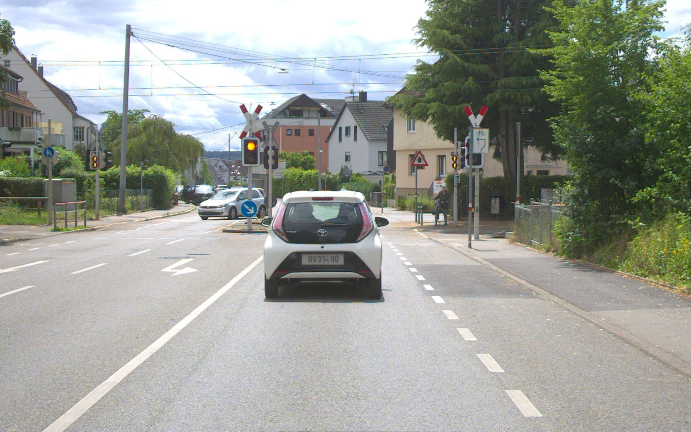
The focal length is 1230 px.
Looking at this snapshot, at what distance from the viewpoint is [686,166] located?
2097 centimetres

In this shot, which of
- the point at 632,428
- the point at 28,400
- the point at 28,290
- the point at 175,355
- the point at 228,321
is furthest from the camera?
the point at 28,290

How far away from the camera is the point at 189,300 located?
16.4 m

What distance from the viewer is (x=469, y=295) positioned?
17331mm

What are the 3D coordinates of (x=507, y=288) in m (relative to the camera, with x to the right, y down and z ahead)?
(2.52, 1.17, 18.93)

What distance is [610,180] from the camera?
82.3 ft

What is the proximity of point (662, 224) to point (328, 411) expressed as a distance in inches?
587

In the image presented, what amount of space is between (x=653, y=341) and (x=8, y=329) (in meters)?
6.69

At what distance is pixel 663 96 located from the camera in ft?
70.6

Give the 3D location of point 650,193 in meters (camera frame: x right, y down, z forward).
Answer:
(6.09, -0.37, 24.45)

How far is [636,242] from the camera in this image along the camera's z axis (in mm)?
22571

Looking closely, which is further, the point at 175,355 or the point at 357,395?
the point at 175,355

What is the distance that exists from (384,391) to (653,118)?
51.5 ft

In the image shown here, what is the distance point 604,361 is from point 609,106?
13525mm

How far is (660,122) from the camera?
2314cm

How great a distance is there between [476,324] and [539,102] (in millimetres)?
37015

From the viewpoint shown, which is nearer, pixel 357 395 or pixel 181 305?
pixel 357 395

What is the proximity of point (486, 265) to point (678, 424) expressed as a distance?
16481 mm

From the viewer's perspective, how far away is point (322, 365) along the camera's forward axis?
34.4ft

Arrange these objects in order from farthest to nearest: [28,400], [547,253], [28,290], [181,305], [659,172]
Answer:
[547,253], [659,172], [28,290], [181,305], [28,400]

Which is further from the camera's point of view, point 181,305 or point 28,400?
point 181,305

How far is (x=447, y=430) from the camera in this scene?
25.8ft

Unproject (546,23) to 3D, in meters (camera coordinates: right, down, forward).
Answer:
(8.55, -7.85, 51.82)
